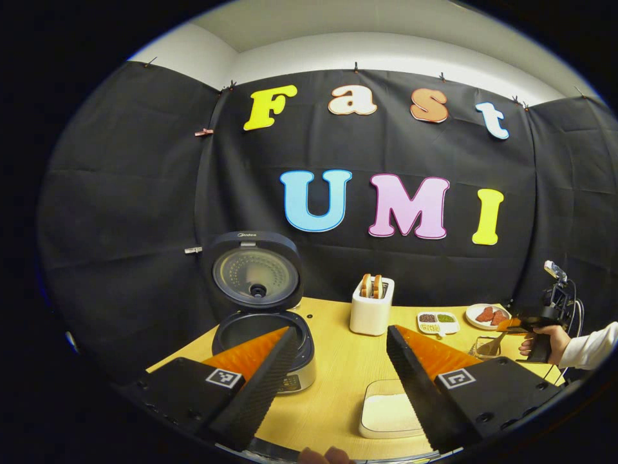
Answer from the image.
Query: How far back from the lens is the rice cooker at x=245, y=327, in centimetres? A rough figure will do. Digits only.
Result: 47
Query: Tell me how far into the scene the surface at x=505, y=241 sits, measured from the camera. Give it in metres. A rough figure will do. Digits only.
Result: 0.68
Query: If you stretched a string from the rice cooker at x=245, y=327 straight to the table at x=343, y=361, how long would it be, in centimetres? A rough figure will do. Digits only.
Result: 29
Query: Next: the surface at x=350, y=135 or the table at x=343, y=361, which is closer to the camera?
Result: table at x=343, y=361
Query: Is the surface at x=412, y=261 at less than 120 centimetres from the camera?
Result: yep
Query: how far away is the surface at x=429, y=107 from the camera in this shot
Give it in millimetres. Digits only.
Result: 725
